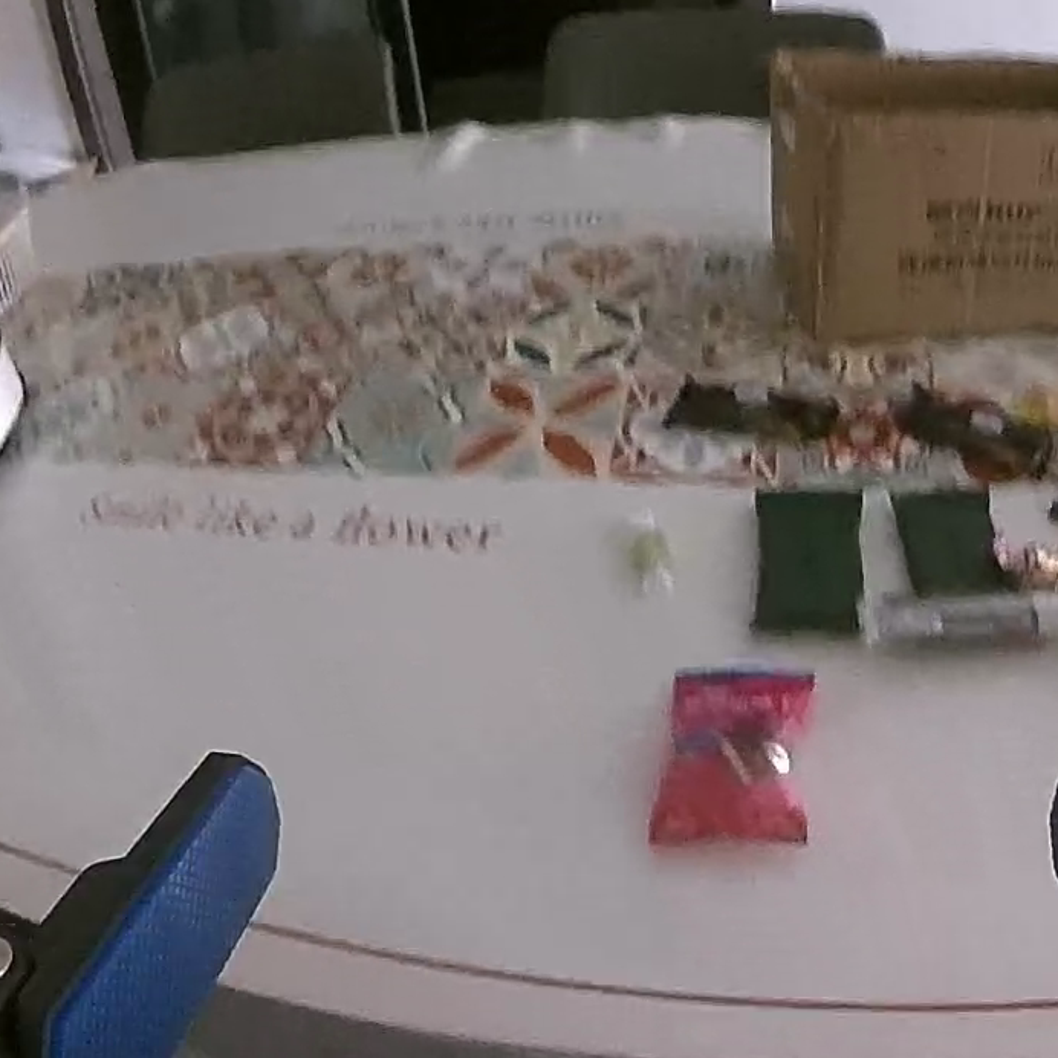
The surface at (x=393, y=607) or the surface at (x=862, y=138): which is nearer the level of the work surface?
the surface at (x=393, y=607)
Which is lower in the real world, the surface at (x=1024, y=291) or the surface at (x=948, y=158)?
the surface at (x=1024, y=291)
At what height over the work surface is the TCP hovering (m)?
0.201 m
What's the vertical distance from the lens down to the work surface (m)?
0.312 m
